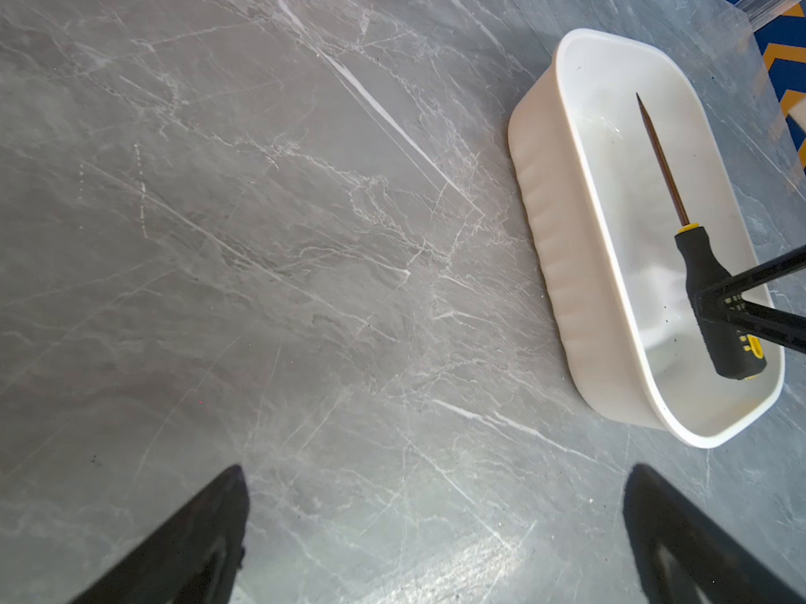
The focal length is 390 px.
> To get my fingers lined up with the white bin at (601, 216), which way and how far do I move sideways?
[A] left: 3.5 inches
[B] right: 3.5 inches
B
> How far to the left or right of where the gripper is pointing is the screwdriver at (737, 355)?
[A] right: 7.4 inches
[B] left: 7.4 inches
A
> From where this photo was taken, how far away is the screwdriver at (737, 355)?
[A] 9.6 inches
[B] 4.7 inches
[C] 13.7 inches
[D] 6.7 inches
A
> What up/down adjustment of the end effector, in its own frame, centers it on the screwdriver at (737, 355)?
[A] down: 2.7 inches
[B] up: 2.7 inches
A
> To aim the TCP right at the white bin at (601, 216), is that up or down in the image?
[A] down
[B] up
B
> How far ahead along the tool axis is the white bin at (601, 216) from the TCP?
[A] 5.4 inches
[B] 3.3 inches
A
